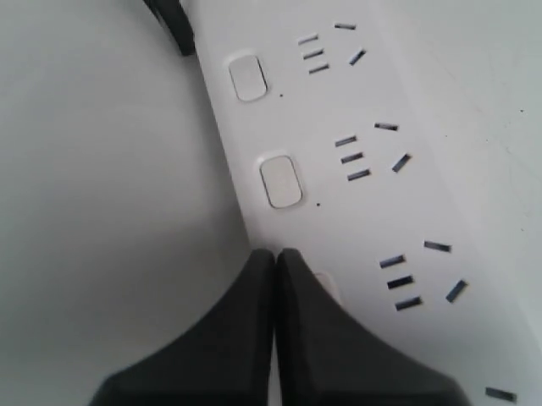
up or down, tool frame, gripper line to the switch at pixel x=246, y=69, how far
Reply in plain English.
The TCP, moving up or down in the tool frame to center on the switch at pixel x=246, y=69, needs to go 6.0 centimetres up.

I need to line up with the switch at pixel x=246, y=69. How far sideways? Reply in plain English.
Measured sideways from the fingers, the position of the switch at pixel x=246, y=69 is 0.9 centimetres left.

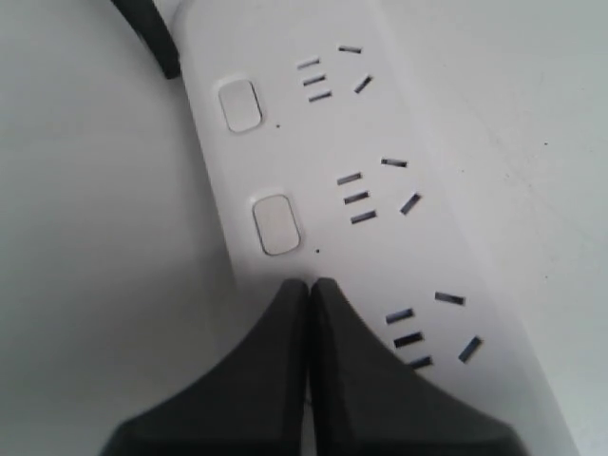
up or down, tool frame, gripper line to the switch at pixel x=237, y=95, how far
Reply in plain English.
The TCP, moving up or down in the tool frame to center on the switch at pixel x=237, y=95, needs to go 5.6 centimetres up.

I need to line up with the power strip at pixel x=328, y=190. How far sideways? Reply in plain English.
Measured sideways from the fingers, the position of the power strip is 0.6 centimetres right.

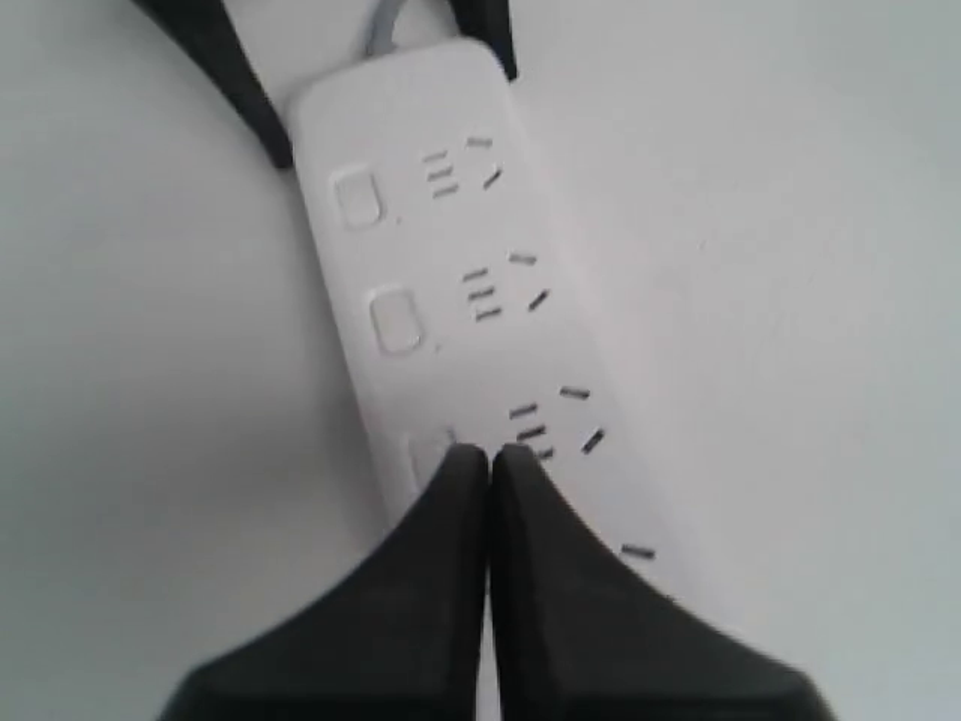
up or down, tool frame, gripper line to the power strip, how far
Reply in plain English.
The TCP, moving up or down in the tool frame to center on the power strip, needs to go 0.3 centimetres up.

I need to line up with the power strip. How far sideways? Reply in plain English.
Measured sideways from the fingers, the position of the power strip is 0.4 centimetres left.

